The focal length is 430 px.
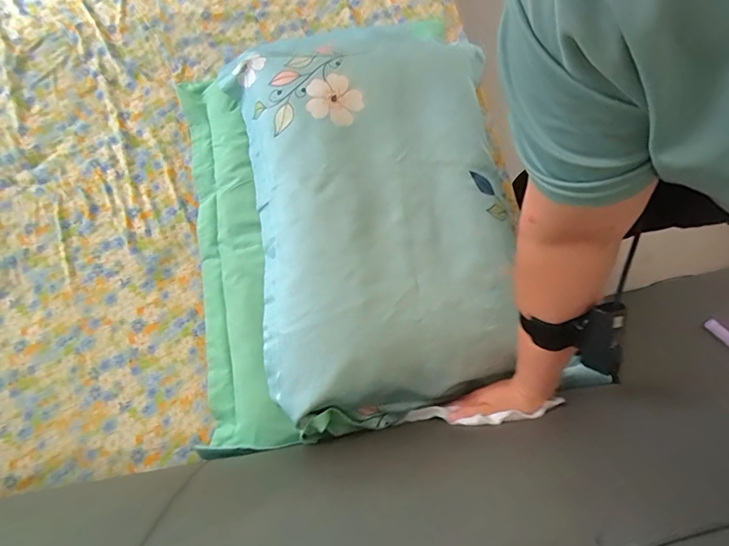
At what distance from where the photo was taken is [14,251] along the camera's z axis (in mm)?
759

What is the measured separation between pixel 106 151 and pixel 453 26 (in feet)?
2.326

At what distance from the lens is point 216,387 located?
67.3 centimetres

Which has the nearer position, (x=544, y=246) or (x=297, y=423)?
(x=544, y=246)

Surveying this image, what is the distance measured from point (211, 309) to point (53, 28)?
0.682m

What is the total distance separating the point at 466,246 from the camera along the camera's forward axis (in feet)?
2.023

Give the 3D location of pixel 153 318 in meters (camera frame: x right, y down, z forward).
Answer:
(-0.357, 0.078, 0.731)

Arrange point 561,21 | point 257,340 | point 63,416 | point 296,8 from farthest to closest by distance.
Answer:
point 296,8, point 63,416, point 257,340, point 561,21

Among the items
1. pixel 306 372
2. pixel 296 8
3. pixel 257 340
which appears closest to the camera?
pixel 306 372

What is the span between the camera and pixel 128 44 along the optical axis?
85.8 centimetres

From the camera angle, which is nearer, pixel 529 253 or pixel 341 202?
pixel 529 253

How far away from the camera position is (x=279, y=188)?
59.3 centimetres

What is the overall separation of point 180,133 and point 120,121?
11.9 centimetres

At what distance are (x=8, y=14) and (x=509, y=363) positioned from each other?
116.1 centimetres

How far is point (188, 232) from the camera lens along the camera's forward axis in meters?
0.772

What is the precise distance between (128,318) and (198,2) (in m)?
0.645

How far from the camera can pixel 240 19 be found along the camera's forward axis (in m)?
0.871

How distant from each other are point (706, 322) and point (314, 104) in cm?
77.5

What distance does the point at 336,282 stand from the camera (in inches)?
21.79

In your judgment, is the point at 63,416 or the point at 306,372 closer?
the point at 306,372

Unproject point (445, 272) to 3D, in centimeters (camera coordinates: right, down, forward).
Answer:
(11.2, 0.0, 59.6)

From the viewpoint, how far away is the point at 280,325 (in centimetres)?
56.9

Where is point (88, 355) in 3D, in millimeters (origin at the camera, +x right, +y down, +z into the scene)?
(-455, 137, 715)
